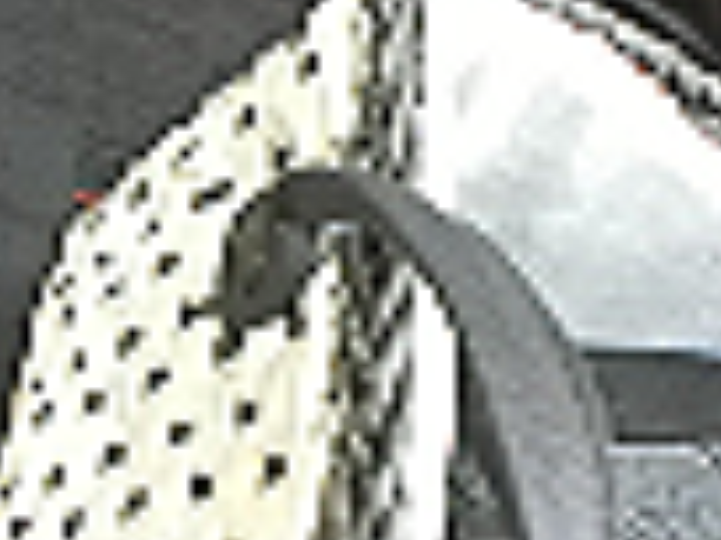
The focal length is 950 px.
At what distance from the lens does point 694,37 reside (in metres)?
1.498

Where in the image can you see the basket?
(217,492)

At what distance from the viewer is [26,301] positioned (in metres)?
0.846

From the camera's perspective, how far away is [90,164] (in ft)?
3.040

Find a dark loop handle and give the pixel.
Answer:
(514,439)

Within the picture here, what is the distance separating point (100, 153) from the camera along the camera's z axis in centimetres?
93.7

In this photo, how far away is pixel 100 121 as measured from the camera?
954 mm

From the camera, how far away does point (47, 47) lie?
940 millimetres
